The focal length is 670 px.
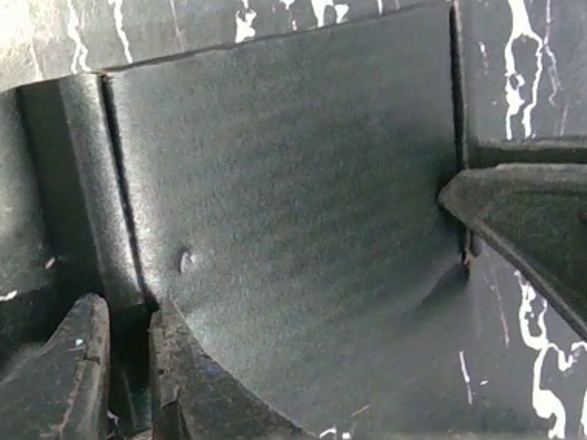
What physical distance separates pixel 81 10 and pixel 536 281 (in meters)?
0.144

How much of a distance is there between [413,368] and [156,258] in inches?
4.84

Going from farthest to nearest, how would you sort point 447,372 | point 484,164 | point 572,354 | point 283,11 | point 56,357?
1. point 572,354
2. point 447,372
3. point 484,164
4. point 283,11
5. point 56,357

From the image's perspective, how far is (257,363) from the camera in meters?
0.172

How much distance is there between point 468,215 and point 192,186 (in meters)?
0.094

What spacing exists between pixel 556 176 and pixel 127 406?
12.6 centimetres

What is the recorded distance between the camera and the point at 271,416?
84 millimetres

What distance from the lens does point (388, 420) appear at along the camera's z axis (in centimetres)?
23.5

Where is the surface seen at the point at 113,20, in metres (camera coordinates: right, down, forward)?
(-0.043, -0.048, 0.157)

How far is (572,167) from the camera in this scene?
7.65 inches

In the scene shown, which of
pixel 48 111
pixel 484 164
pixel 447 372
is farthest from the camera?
pixel 447 372

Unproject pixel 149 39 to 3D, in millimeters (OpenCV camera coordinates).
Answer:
(-36, -45, 165)

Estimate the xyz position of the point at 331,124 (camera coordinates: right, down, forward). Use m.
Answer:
(0.009, -0.024, 0.178)

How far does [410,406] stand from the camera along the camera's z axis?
0.815 ft

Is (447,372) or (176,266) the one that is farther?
(447,372)

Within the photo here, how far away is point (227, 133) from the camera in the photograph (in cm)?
15.4

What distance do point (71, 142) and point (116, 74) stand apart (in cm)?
1.6

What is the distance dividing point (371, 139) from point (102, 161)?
0.273 ft

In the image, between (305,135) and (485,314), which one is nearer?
(305,135)

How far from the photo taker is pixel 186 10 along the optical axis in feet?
0.563

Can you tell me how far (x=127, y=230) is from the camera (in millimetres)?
138

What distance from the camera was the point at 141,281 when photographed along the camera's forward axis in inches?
5.58

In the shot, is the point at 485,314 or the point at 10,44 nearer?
the point at 10,44
